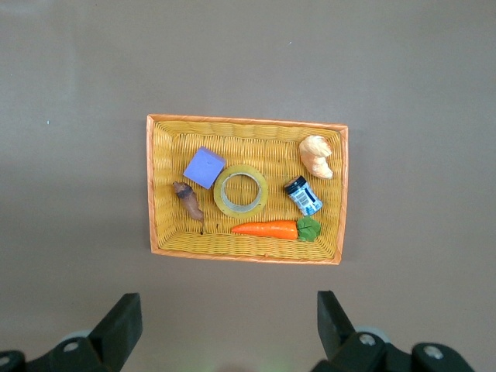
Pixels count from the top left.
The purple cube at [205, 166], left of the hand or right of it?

From what I can see, left.

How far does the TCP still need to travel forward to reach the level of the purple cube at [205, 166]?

The purple cube at [205, 166]: 436 millimeters.

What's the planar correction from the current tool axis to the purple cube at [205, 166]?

The gripper should go 71 millimeters to the left and 51 millimeters up.

